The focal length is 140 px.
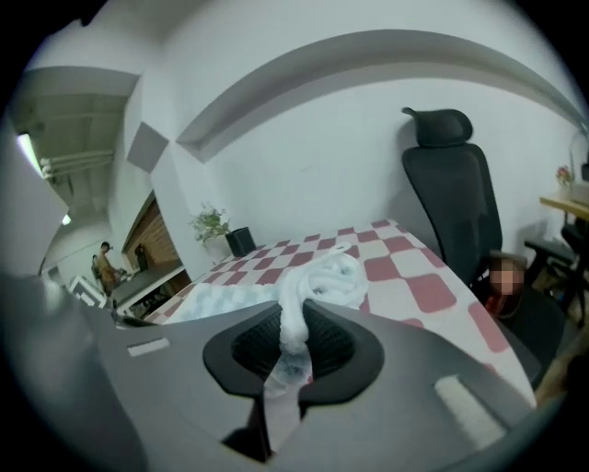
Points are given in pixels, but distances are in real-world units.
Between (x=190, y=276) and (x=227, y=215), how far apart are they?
22.42 inches

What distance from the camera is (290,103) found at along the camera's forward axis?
48.8 cm

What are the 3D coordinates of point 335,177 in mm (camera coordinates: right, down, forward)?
(166, -232, 552)

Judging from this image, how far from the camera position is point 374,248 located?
0.341 meters

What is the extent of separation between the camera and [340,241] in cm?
45.7

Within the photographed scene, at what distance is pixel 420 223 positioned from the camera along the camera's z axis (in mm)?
493

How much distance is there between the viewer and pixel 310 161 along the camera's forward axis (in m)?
0.560

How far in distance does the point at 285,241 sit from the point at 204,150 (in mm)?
751

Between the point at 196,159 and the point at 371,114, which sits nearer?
the point at 371,114

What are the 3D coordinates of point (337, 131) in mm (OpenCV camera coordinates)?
(169, -415, 485)

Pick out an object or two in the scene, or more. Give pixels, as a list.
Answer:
- cloth (322, 281)

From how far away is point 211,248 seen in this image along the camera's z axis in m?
0.700

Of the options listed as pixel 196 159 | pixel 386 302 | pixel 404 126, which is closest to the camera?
pixel 386 302

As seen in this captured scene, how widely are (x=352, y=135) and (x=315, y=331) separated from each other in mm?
643

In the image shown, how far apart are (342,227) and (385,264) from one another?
13.94 inches

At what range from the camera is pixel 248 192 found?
695 mm

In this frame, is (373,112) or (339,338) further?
(373,112)

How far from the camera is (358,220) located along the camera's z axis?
57.9 centimetres
